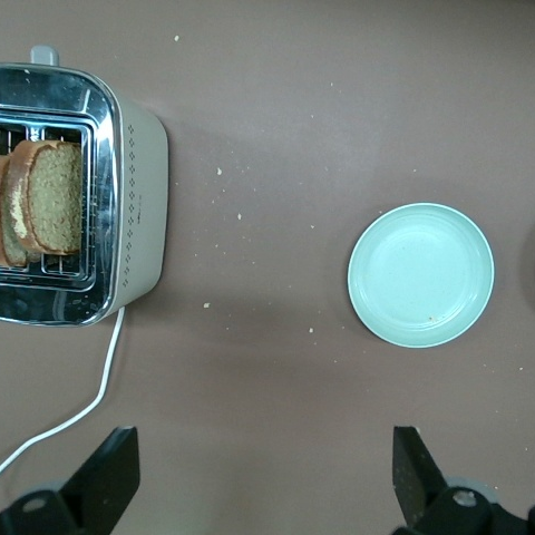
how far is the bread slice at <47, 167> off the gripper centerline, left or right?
From here, 21.2 cm left.
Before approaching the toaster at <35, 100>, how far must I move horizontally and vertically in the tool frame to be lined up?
It's 22.8 cm left and 19.8 cm up in the gripper's frame.
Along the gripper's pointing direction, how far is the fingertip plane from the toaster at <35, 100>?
Approx. 24.5 cm.
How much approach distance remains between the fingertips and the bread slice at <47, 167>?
Something like 23.2 cm.
